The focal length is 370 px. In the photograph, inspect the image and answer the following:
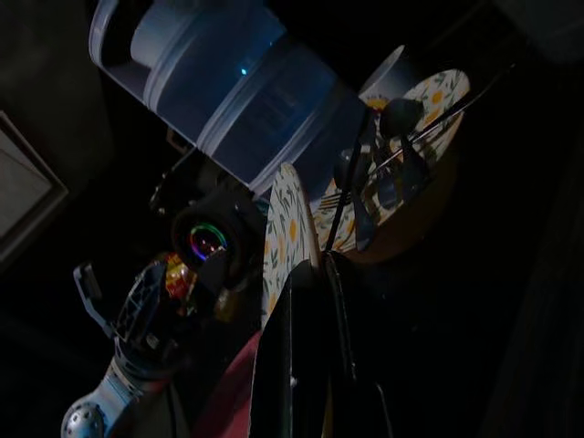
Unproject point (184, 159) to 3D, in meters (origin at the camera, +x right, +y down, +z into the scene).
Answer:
(-0.211, -0.101, 0.739)

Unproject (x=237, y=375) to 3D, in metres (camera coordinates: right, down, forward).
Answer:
(-0.050, 0.160, 0.352)

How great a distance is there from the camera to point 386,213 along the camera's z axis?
10.02 inches

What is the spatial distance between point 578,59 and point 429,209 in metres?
0.16

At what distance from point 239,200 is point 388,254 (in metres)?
0.37

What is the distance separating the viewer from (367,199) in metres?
0.29

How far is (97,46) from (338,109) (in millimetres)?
344

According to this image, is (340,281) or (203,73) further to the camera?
(203,73)

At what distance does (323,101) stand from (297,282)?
45.5cm

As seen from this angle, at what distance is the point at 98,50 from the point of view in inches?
20.21

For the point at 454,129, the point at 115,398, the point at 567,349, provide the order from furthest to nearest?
the point at 115,398, the point at 454,129, the point at 567,349

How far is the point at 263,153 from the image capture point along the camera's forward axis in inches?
22.17

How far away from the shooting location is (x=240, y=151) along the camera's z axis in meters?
0.56

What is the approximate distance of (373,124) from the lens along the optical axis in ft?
1.24

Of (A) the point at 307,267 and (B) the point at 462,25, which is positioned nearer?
(A) the point at 307,267

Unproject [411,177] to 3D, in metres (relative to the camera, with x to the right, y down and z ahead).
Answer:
(0.078, -0.021, 0.236)

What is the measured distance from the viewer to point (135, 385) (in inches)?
13.97

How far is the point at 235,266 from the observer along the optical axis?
0.60 metres

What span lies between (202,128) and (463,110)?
1.316 ft

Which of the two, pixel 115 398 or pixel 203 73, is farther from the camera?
pixel 203 73

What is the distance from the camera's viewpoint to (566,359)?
18.6 cm

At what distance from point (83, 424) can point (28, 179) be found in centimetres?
89.9

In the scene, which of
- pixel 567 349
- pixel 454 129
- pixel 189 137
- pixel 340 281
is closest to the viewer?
pixel 340 281
